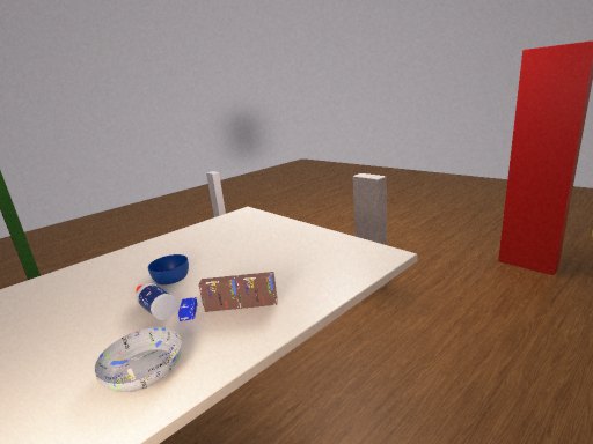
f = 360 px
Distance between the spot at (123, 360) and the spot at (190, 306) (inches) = 8.0
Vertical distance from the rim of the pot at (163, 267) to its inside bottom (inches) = 1.9
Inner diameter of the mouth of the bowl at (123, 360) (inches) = 6.7
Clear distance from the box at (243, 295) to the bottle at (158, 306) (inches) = 2.7
